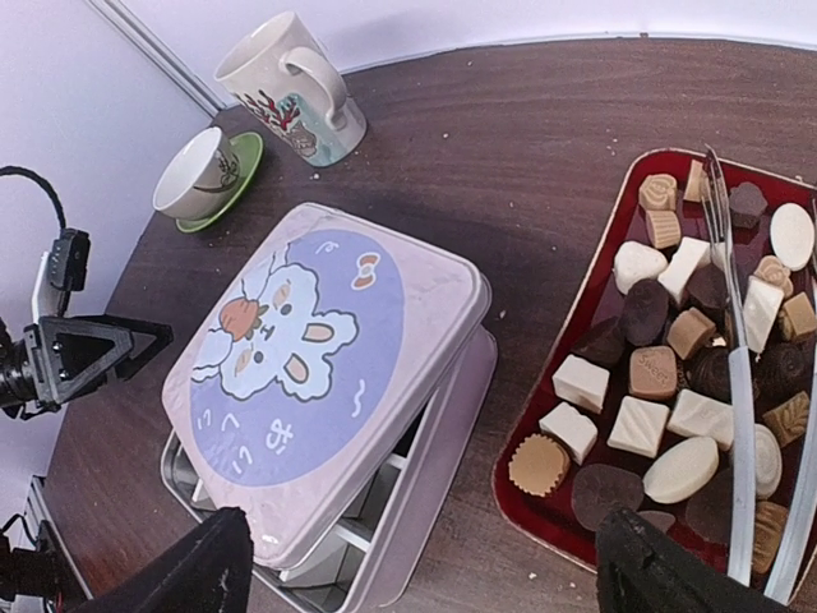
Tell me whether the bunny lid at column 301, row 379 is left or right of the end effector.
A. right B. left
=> B
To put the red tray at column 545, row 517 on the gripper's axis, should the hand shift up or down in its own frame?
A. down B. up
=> A
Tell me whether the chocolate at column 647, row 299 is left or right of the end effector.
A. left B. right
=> B
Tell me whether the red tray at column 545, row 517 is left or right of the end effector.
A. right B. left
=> A
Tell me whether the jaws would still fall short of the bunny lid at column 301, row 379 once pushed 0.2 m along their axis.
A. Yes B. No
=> B
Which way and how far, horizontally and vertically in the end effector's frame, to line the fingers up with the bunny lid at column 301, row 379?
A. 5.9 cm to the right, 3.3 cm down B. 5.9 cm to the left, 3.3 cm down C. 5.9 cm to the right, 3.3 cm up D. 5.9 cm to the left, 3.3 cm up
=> B
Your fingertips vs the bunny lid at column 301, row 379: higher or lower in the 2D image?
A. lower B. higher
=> A
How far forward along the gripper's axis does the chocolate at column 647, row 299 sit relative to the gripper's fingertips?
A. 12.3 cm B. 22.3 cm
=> A
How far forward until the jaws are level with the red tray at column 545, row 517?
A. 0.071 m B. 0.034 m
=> A
